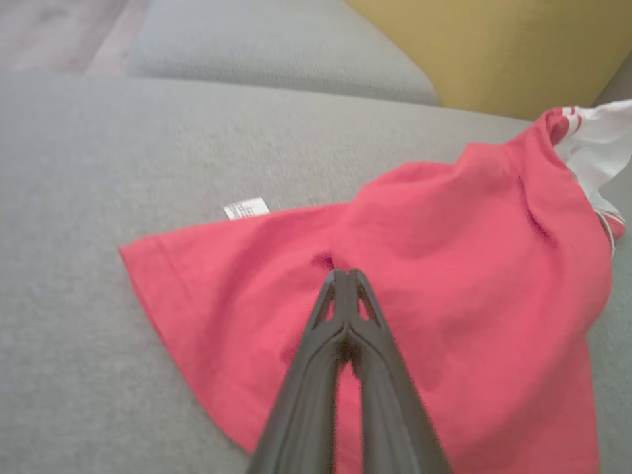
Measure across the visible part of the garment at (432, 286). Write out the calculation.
True span ≈ 24.6 cm
Edges: (133, 286), (611, 286)
Span in the image = 611 − 133 = 478 px
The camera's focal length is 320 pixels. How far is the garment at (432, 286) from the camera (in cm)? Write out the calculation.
Depth = focal length × true span / span in the image = 320 × 24.6 / 478 = 16.5 cm
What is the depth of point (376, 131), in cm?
32.2
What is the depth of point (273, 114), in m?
0.31
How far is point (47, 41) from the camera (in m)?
1.16
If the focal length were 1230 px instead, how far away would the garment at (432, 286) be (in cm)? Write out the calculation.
Depth = focal length × true span / span in the image = 1230 × 24.6 / 478 = 63.3 cm
